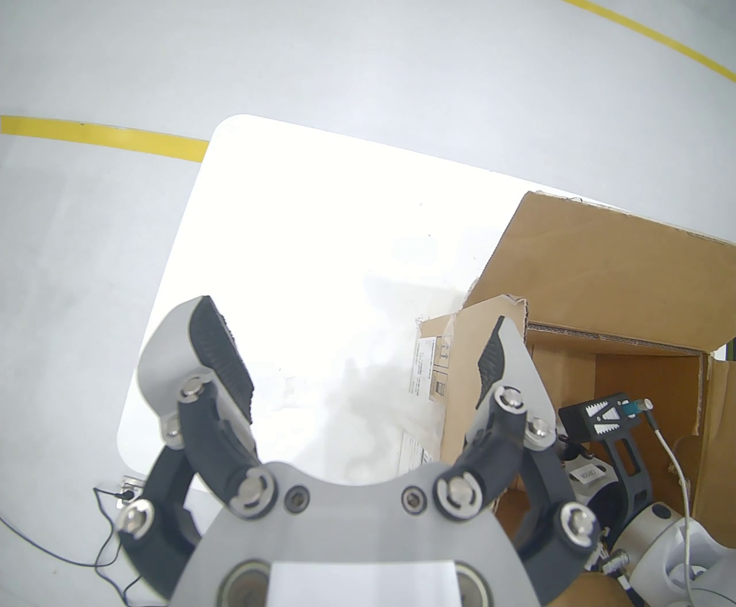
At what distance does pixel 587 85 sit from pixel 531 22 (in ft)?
1.44

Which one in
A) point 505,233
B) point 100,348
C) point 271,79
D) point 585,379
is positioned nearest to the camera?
point 505,233

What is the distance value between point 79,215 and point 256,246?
1.15 m

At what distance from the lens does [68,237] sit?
1.01 meters

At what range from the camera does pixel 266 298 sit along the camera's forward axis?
41.7 cm

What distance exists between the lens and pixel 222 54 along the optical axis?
1.15 meters

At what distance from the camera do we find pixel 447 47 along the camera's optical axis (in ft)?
3.94

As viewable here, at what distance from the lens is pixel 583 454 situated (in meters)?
0.31

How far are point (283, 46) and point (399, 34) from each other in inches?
21.14

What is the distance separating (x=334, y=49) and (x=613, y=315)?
4.997 feet

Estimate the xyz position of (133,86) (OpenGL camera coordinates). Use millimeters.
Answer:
(-984, 963, -1107)

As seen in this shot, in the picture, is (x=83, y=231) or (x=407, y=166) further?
(x=83, y=231)

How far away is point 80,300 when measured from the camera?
0.98 meters

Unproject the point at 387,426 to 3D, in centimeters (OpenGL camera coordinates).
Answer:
(4.5, -17.9, -40.2)

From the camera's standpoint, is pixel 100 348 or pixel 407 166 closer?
pixel 407 166

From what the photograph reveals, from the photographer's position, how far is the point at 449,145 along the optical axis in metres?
1.14

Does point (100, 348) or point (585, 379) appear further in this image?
point (100, 348)

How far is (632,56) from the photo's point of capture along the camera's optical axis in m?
1.26

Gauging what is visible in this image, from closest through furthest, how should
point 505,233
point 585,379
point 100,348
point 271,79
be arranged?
1. point 505,233
2. point 585,379
3. point 100,348
4. point 271,79

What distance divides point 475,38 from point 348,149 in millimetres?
1394

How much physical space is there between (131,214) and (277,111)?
72.0cm

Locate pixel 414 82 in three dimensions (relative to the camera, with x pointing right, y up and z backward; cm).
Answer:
(25.6, 98.3, -117.1)

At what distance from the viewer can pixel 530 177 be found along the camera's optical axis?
1.14m
